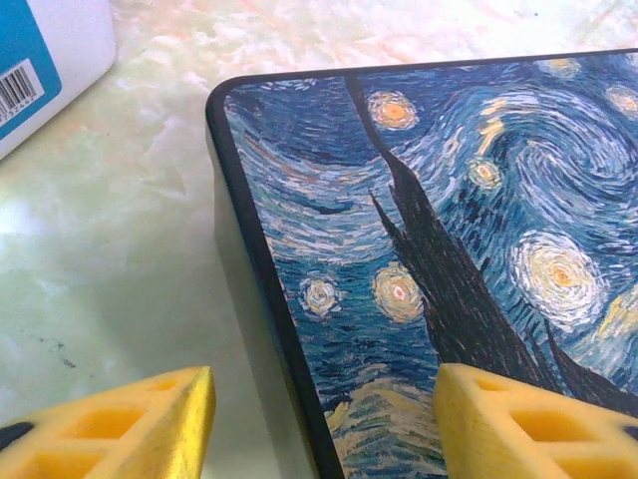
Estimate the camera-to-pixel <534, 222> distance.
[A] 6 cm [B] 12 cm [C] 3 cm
B
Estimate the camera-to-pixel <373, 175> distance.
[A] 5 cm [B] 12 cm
B
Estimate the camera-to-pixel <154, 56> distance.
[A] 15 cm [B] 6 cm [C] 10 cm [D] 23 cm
D
